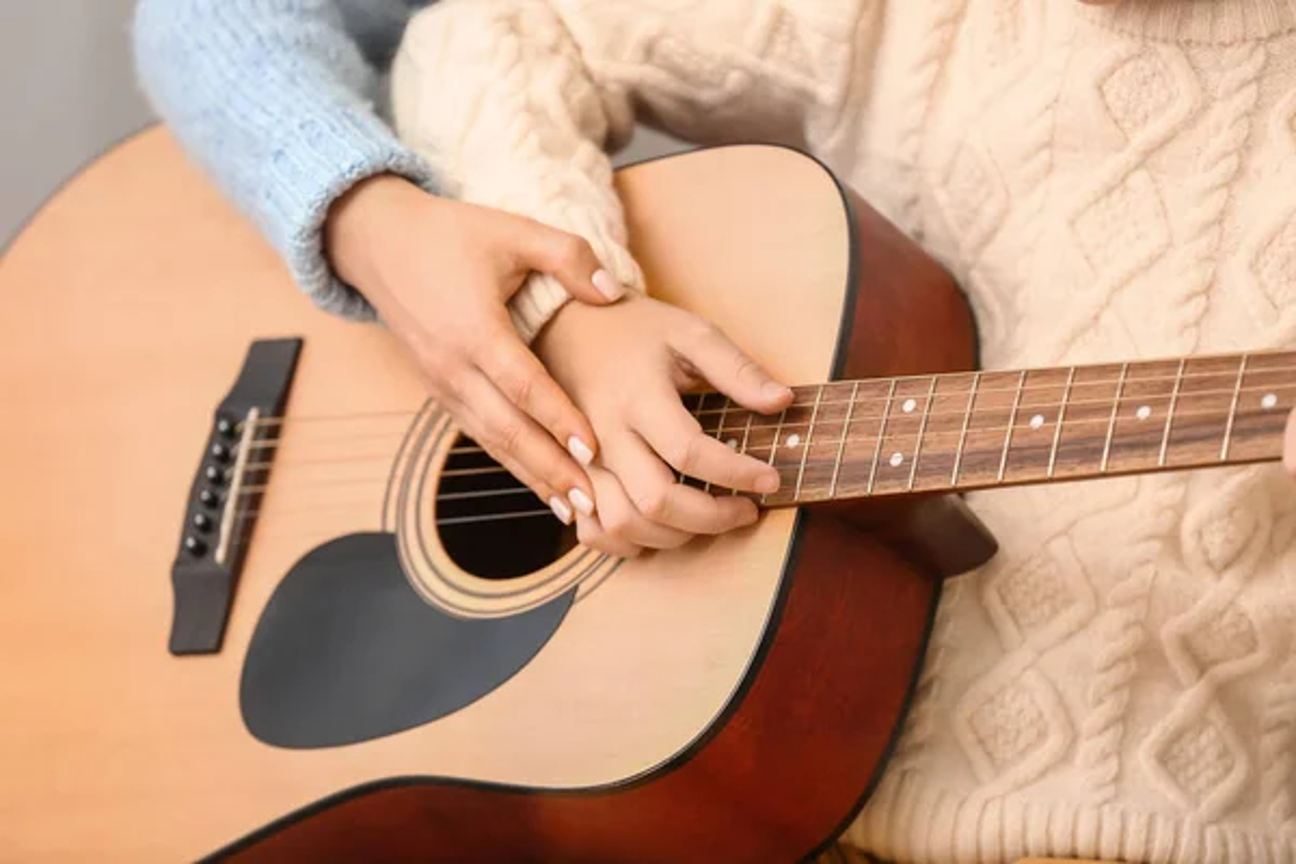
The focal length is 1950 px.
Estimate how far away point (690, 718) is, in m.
0.887
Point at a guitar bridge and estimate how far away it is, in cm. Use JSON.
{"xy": [227, 497], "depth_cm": 105.0}
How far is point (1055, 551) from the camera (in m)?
0.944
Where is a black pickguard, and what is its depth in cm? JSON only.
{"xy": [374, 651], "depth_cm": 98.6}
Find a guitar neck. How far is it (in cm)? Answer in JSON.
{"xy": [1014, 426], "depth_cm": 84.2}
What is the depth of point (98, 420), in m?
1.100
